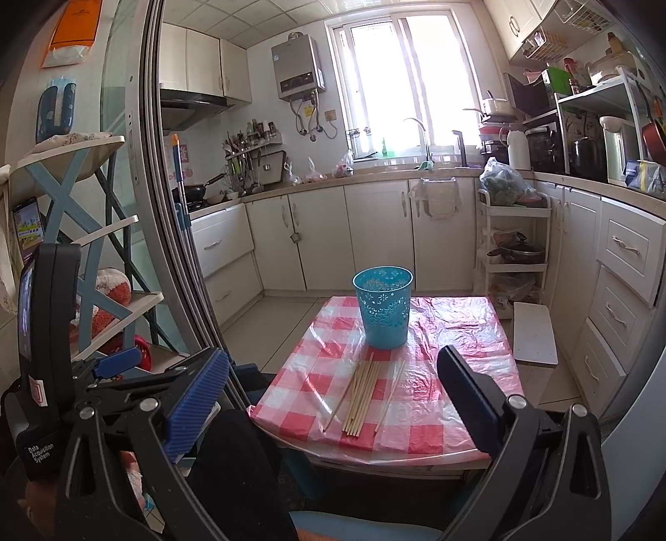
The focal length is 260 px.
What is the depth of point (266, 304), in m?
1.833
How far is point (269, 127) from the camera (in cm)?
183.0
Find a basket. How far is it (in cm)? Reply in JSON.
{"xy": [389, 316], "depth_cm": 52.0}
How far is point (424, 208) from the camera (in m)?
1.303
